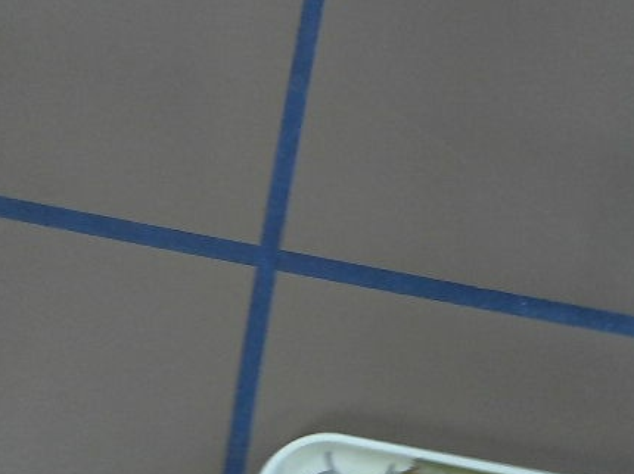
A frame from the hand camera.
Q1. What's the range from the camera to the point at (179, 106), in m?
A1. about 0.328 metres

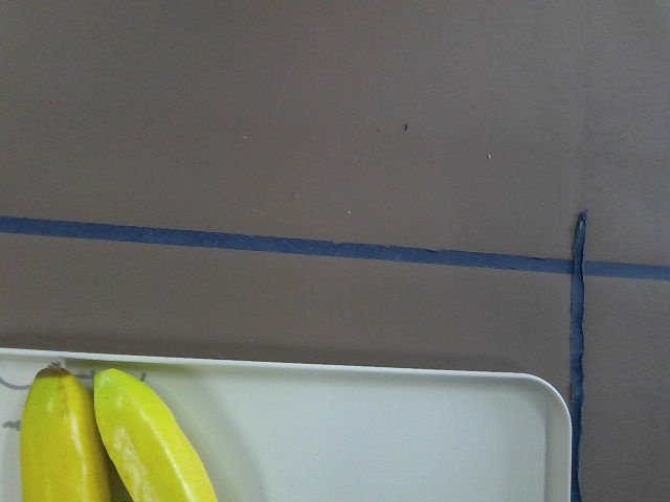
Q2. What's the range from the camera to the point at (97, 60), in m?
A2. about 0.309 metres

